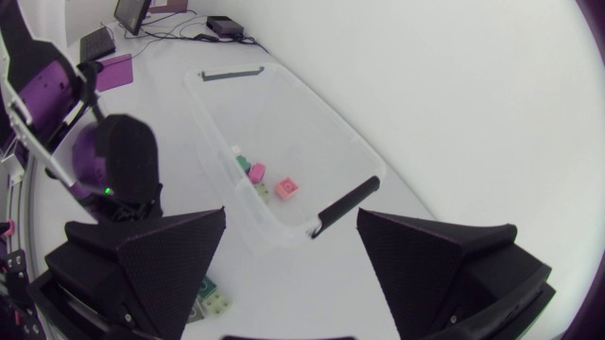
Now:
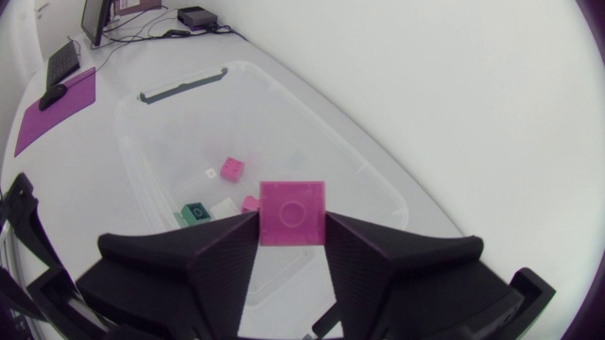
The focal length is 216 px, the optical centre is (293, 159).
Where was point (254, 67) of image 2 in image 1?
[283, 69]
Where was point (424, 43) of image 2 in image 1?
[415, 65]
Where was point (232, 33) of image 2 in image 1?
[255, 45]
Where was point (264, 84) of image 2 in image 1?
[289, 82]
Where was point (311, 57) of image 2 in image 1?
[323, 72]
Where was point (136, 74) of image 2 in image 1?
[171, 66]
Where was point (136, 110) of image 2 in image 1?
[198, 83]
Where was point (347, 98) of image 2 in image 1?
[350, 109]
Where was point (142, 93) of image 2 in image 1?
[203, 71]
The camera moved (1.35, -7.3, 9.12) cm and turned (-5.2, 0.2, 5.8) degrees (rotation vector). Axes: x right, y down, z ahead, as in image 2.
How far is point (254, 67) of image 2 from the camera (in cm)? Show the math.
In image 1: (283, 69)
Lens distortion: too large to triangulate
Depth by eye ≈ 26.2 cm
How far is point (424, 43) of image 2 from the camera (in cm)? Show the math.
In image 1: (415, 65)
Lens distortion: too large to triangulate
Depth by eye ≈ 33.0 cm
